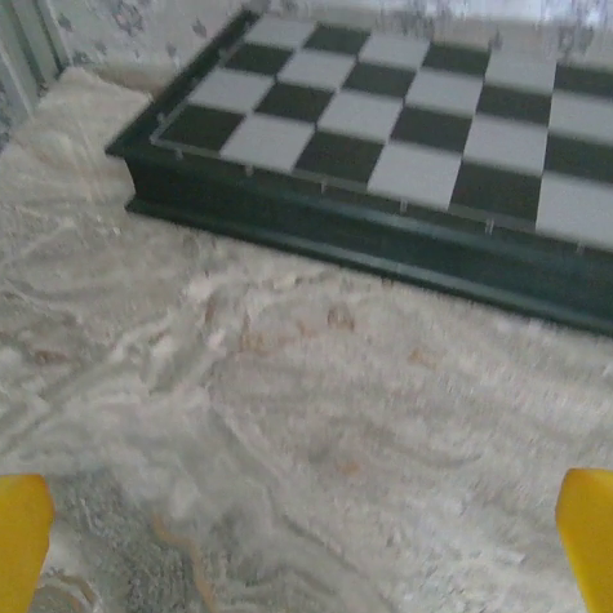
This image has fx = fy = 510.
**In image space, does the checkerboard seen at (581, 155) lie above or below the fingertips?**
above

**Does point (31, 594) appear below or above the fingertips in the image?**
below

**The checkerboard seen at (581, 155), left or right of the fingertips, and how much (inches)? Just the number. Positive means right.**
5.7

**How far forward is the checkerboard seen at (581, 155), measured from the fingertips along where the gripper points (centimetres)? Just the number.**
20.0

